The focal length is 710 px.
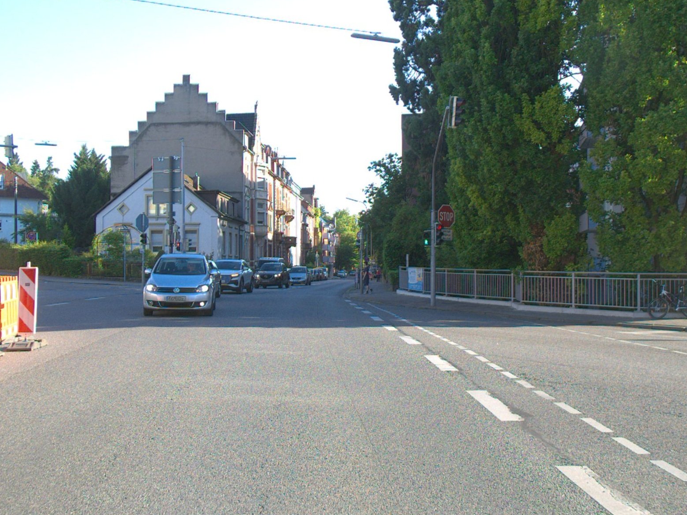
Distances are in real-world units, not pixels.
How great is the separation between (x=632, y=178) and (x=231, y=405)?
59.0ft

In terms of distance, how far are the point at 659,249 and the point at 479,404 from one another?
1685 cm

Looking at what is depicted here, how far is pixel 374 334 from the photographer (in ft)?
46.4

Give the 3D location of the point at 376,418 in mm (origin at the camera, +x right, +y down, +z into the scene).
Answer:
(303, 1439, 6688)

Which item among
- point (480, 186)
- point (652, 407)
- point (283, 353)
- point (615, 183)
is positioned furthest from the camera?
point (480, 186)

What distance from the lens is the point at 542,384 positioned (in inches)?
342

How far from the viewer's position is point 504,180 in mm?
24431

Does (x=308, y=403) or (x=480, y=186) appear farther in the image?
(x=480, y=186)

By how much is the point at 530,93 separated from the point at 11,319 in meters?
19.3

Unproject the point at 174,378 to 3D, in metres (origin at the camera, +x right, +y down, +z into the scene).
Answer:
(-2.10, 1.43, 8.81)

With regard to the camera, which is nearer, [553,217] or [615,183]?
[615,183]

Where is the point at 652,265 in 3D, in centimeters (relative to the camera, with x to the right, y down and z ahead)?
(964, 23, 2232)

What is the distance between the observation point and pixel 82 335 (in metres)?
13.4

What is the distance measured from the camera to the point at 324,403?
7.40 m

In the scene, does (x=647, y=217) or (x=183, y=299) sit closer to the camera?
(x=183, y=299)

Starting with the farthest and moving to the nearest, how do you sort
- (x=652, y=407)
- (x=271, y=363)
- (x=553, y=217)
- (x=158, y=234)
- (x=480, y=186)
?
(x=158, y=234) → (x=480, y=186) → (x=553, y=217) → (x=271, y=363) → (x=652, y=407)

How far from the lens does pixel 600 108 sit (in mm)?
22058

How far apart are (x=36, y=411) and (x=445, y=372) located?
16.7 feet

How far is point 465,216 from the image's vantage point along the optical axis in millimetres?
29011

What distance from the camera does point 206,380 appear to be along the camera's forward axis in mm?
8678

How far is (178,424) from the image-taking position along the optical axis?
6506mm

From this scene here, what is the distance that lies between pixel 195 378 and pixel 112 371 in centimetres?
133

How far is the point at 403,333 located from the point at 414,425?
8056 mm
